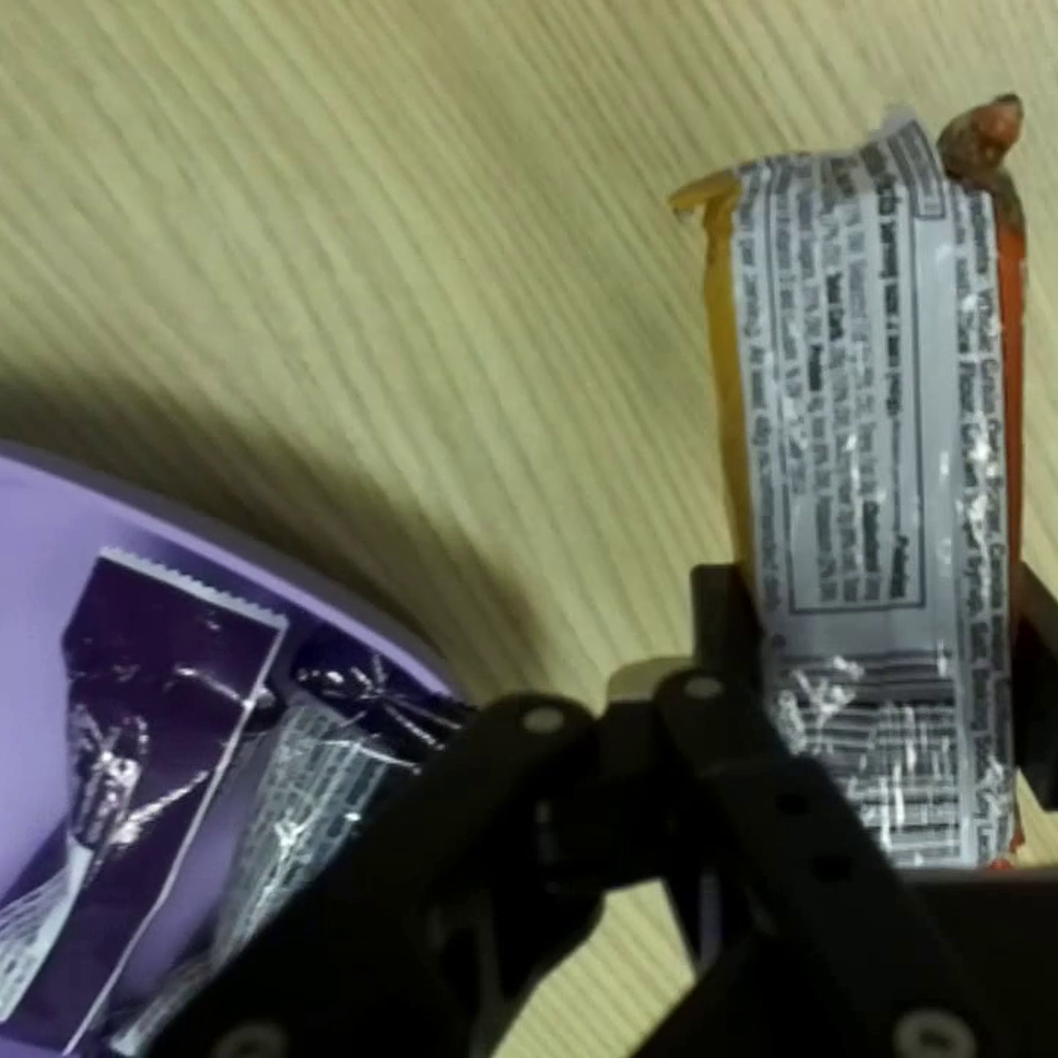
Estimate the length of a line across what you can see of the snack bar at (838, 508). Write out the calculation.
Physical size: about 3.9 cm
Edges: (734, 528), (1018, 476)
Size in pixels = sqrt((1018 - 734)^2 + (528 - 476)^2) = 289 px
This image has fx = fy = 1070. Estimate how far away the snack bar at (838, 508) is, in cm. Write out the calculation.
Depth = focal length * physical size / size in pixels = 1070 * 3.9 / 289 = 14.4 cm
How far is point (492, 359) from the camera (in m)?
0.23
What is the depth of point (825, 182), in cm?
14.0
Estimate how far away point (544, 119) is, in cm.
21.2
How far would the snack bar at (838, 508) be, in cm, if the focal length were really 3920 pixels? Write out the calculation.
Depth = focal length * physical size / size in pixels = 3920 * 3.9 / 289 = 52.9 cm
